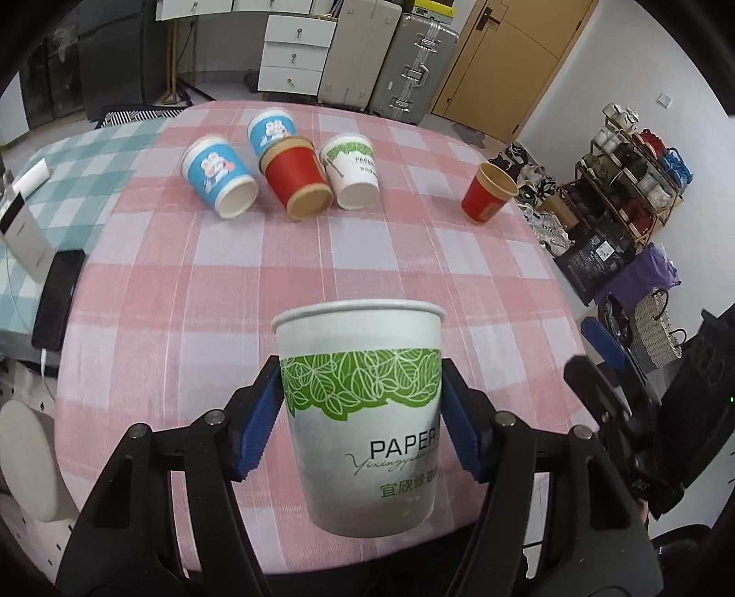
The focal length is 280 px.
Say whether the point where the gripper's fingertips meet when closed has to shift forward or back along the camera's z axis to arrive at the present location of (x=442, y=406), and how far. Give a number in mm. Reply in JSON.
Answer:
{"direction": "back", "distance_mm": 27}

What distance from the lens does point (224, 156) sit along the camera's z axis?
25.9 cm

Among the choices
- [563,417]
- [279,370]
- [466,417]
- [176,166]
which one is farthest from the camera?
[176,166]

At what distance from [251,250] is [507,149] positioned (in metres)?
2.527

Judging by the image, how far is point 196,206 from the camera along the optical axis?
28.9 centimetres

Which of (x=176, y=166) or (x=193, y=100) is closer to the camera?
(x=176, y=166)

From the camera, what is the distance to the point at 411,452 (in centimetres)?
8.6

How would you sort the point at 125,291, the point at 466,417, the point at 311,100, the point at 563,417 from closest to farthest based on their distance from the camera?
the point at 466,417 → the point at 125,291 → the point at 563,417 → the point at 311,100

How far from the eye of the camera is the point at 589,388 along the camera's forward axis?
0.352 feet

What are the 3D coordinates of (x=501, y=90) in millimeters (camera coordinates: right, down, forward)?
(1213, -1727, 1763)

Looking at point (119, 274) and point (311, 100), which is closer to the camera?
point (119, 274)

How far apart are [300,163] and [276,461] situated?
0.963 feet

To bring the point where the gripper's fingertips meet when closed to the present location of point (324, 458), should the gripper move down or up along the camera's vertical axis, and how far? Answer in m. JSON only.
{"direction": "down", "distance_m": 0.025}

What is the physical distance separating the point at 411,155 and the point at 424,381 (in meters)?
0.484

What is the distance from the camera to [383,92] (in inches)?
52.80

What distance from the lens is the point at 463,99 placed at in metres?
1.865

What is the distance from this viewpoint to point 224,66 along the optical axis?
1.339 metres

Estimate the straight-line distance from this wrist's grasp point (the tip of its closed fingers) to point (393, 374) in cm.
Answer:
4.3

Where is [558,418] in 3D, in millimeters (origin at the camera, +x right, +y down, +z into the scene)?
(261, 170, 277)

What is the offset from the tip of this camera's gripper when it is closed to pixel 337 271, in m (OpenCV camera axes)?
(-0.025, -0.054, 0.168)

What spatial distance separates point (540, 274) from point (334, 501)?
0.468 meters

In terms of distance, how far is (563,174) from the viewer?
1.816 m

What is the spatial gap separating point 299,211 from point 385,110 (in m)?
1.507

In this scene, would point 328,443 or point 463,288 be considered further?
point 463,288

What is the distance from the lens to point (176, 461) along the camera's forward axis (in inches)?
2.42

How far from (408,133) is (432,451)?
1.972 feet

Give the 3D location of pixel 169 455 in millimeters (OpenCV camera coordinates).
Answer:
(-59, 51, 61)
